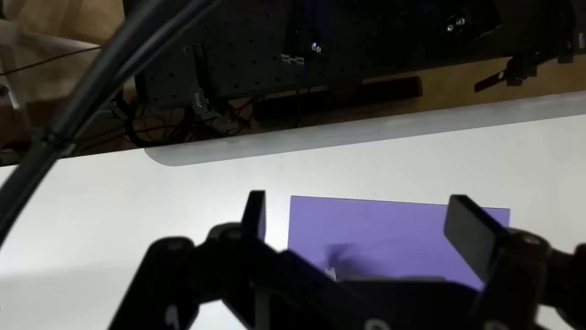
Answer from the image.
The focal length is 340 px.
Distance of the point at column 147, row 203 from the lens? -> 20.9 inches
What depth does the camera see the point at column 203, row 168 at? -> 20.6 inches
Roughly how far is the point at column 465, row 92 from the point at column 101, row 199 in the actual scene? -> 50.3 inches
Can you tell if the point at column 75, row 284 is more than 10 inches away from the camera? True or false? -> True
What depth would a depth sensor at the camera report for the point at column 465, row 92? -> 51.1 inches
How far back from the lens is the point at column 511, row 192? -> 19.7 inches
